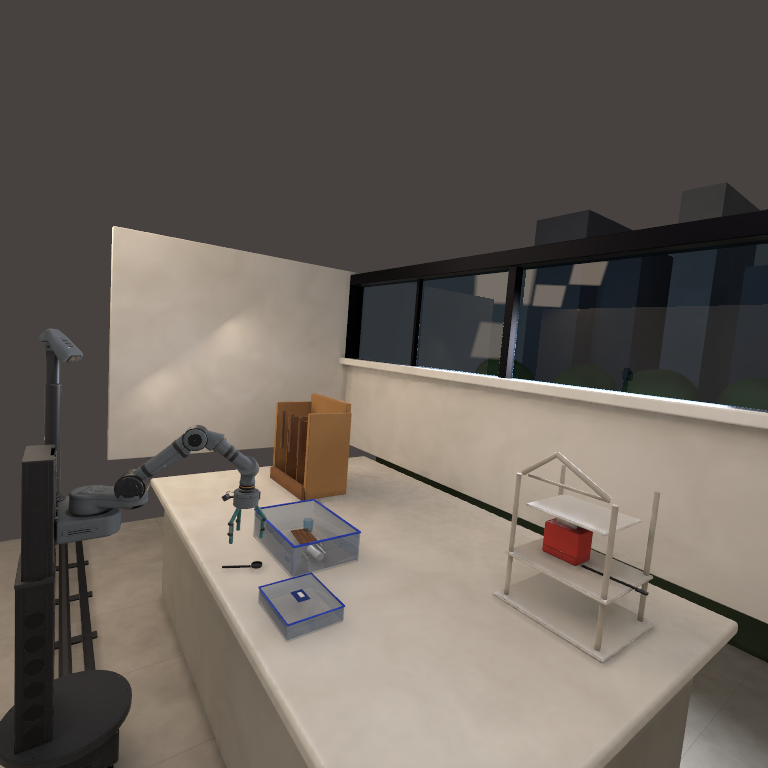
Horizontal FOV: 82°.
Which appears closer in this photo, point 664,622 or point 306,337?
point 664,622

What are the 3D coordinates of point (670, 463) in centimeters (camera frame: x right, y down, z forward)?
(132.9, 36.9, 203.5)

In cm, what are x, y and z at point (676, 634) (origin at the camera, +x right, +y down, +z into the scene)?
(109.1, 93.5, 163.7)

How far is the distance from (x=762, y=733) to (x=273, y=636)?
2523 mm

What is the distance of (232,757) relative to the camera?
1.719 meters

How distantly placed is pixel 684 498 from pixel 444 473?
1.544 metres

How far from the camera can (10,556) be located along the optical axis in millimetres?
3252

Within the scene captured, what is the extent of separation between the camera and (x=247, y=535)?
2173mm

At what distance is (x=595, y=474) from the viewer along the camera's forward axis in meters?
2.318

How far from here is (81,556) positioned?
10.675ft

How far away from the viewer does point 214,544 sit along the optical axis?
6.739 ft

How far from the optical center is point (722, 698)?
239.0 cm

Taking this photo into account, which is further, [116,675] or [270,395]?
[270,395]

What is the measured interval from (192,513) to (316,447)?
30.24 inches

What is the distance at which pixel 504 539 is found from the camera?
236.2 centimetres

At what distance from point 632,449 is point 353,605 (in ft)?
5.010

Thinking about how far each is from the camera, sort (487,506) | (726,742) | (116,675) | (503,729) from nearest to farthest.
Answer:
1. (503,729)
2. (116,675)
3. (726,742)
4. (487,506)

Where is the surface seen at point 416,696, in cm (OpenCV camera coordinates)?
(9.3, 89.0, 125.0)

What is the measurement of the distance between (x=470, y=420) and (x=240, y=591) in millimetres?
1842

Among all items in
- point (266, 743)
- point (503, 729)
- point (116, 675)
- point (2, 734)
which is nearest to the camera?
point (503, 729)

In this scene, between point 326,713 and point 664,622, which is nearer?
point 326,713

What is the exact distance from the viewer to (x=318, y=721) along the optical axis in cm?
114.3

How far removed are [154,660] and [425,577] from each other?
5.269 ft
